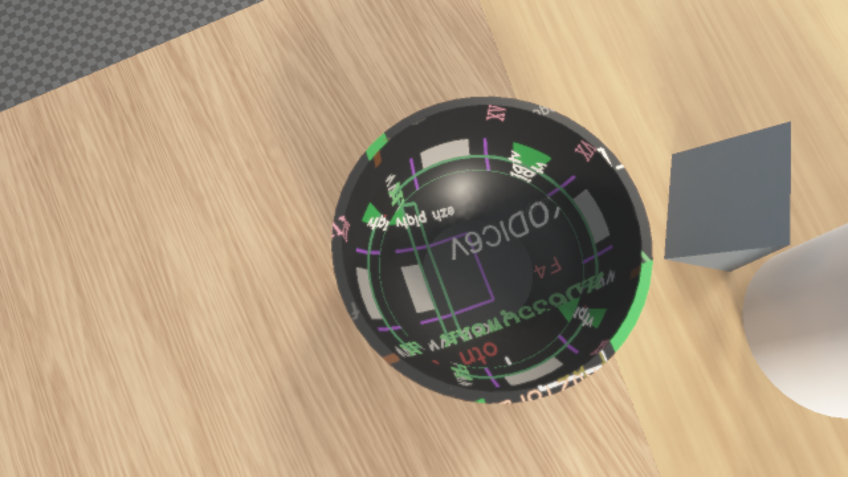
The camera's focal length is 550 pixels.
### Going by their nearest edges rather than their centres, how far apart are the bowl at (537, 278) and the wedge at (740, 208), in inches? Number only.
2.0

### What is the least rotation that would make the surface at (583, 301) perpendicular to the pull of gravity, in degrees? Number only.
55

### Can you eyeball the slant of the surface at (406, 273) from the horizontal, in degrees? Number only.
35

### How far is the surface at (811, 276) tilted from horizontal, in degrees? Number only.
90

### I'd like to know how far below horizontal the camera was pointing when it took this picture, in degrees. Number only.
73

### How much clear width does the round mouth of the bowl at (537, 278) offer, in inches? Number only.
5.2

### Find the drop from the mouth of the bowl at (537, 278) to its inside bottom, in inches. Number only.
2.5

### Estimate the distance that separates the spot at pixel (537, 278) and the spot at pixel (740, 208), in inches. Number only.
4.3

